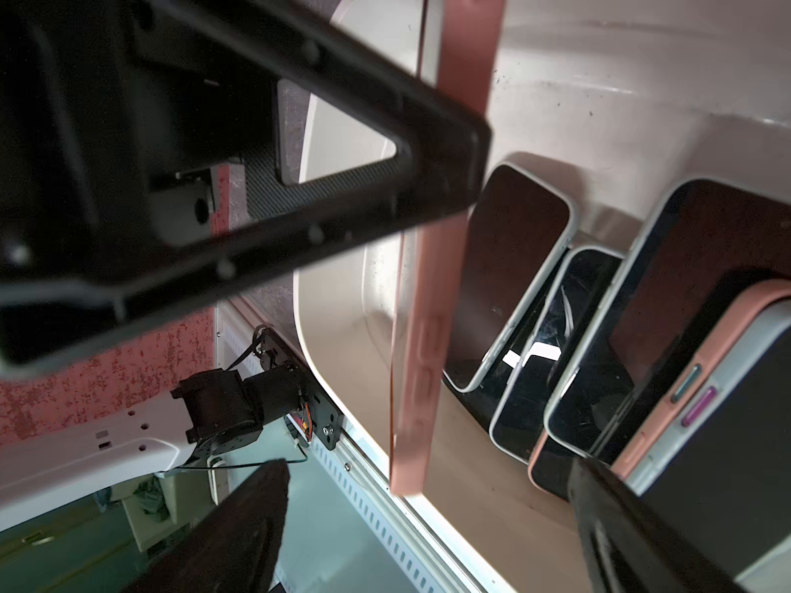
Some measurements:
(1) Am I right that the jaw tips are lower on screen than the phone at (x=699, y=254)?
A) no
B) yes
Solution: B) yes
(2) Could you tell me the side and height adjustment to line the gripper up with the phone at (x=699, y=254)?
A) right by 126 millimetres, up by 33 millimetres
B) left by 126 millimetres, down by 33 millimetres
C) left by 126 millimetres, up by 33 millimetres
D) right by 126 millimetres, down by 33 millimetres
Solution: A) right by 126 millimetres, up by 33 millimetres
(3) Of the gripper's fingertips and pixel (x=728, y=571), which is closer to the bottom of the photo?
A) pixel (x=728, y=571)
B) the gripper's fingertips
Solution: A) pixel (x=728, y=571)
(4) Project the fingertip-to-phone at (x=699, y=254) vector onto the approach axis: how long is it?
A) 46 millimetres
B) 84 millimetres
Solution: B) 84 millimetres
